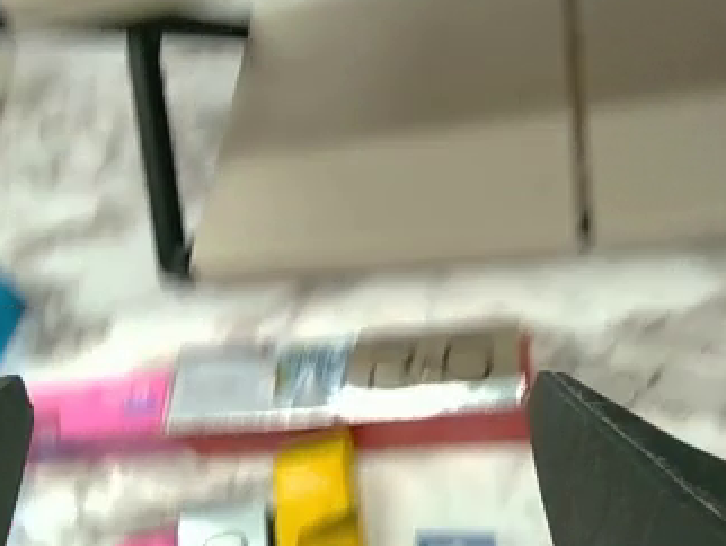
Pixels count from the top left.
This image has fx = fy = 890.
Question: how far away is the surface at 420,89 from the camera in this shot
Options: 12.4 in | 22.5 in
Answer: 22.5 in

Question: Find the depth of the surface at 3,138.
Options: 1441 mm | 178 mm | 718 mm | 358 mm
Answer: 718 mm

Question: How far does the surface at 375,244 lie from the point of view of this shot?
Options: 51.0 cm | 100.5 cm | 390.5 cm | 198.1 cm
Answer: 51.0 cm

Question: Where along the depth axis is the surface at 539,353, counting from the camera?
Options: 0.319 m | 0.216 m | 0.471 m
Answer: 0.471 m

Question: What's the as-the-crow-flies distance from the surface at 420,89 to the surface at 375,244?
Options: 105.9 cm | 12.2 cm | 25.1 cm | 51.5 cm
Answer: 12.2 cm

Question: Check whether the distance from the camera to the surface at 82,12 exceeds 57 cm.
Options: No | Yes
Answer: No

